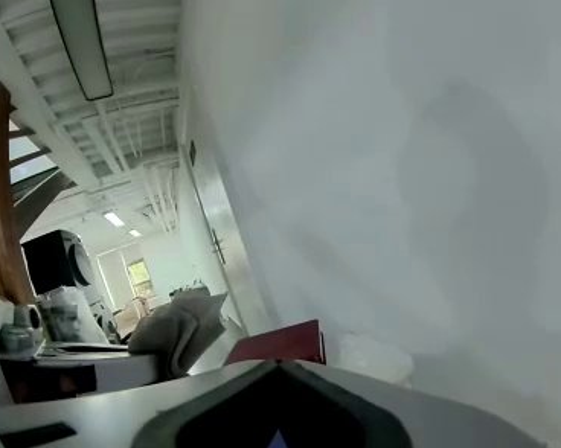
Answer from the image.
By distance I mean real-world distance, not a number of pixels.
Please compute the straight-line distance between pixel (291, 150) and pixel (192, 400). 63.1 centimeters
How much farther than pixel (192, 400) is pixel (240, 325) from the camera? 229.6 centimeters
Taking depth into account, what's the distance between pixel (398, 334) and pixel (240, 325)? 220.9 centimeters
From where this photo was taken, how far away is pixel (304, 345)? 42.9 centimeters
Which of pixel (398, 334) and pixel (86, 186) is at the front, depth-wise? pixel (398, 334)
Need the farther of pixel (404, 371) and pixel (291, 150) from the camera. pixel (291, 150)
How far is pixel (404, 371) from pixel (86, 186)? 370.7 centimeters
